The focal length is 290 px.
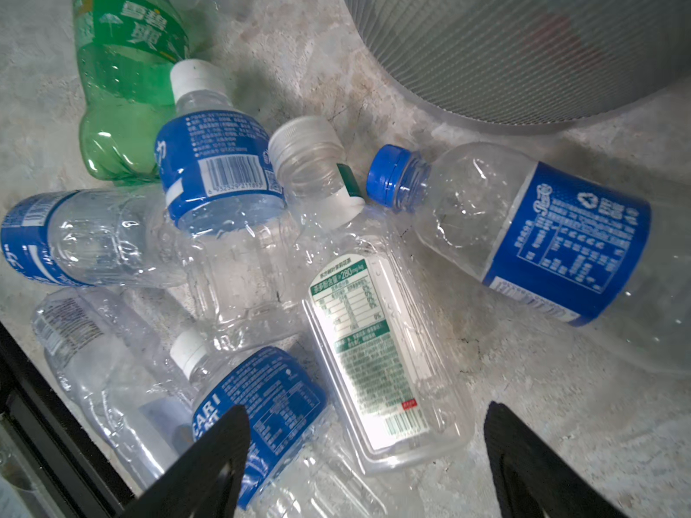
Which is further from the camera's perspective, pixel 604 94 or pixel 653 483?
pixel 653 483

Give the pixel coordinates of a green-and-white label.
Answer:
(369, 341)

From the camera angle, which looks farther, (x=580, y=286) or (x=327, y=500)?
(x=327, y=500)

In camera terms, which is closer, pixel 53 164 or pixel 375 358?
pixel 375 358

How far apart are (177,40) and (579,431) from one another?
326mm

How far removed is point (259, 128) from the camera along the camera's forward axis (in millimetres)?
174

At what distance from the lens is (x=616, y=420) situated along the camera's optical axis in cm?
14.2

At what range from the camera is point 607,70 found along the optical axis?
0.102 metres

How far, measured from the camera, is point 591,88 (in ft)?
0.367

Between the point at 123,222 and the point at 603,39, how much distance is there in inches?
9.01

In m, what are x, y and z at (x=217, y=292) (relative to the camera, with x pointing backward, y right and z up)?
(-0.148, -0.062, -0.015)

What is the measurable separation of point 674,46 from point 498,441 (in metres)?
0.143

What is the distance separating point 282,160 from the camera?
0.503 feet

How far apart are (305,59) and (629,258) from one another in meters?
0.207

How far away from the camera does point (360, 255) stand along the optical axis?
12.7cm

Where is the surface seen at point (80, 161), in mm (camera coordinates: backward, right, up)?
(-274, -234, 82)

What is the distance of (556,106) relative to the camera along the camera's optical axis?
4.85 inches

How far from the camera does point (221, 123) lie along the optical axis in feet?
0.511
